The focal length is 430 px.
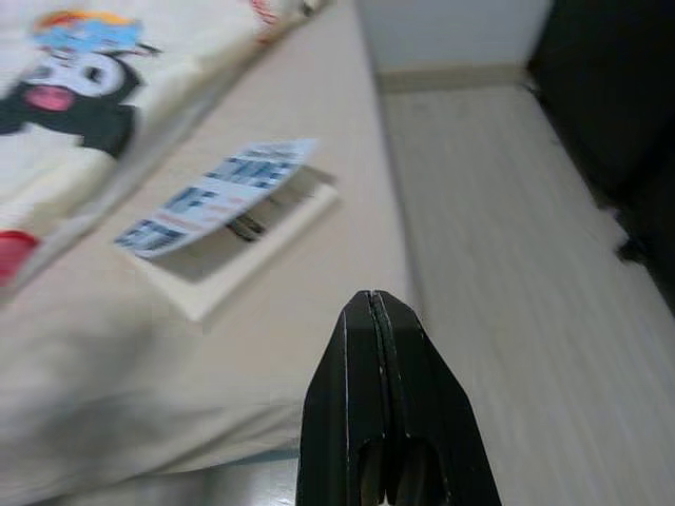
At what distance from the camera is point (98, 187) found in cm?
46.6

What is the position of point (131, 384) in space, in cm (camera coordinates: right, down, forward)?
(-18.0, 11.4, 38.5)

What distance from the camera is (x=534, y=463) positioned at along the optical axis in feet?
2.312

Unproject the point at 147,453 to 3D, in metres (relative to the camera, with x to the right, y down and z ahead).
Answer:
(-0.173, 0.182, 0.402)

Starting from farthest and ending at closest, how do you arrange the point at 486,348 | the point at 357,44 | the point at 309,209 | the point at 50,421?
1. the point at 486,348
2. the point at 357,44
3. the point at 309,209
4. the point at 50,421

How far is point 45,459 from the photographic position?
39.5cm

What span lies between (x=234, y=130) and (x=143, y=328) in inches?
10.74

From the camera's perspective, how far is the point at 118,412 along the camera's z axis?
38.0 centimetres

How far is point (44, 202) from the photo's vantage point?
42.9 centimetres

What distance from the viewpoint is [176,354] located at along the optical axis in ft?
1.301

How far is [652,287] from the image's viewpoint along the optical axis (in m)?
0.855

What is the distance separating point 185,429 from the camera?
391mm

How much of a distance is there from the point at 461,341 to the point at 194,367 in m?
0.561

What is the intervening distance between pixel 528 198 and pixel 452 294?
0.992 ft

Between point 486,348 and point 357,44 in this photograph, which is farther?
point 486,348

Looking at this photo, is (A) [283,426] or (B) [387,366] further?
(A) [283,426]

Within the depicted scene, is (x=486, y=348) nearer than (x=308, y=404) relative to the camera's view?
No

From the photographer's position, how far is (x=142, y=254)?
0.405 m

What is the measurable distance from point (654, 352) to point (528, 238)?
0.979 feet

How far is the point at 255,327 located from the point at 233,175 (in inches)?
6.83

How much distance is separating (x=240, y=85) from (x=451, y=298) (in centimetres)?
54.5

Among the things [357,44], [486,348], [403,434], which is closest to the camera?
[403,434]

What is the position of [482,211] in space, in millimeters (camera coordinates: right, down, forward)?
(321, -95, 952)
